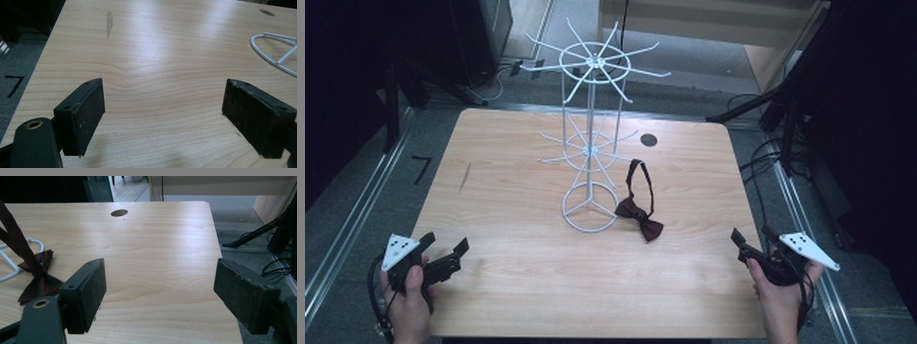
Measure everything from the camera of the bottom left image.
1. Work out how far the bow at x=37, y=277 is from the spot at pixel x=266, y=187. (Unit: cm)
169.7
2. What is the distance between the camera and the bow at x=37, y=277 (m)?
0.237
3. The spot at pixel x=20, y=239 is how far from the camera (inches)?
7.7
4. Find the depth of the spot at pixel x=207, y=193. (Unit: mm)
1404
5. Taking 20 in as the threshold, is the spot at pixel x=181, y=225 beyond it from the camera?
nope
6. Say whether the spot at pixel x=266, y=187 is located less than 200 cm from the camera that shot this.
yep
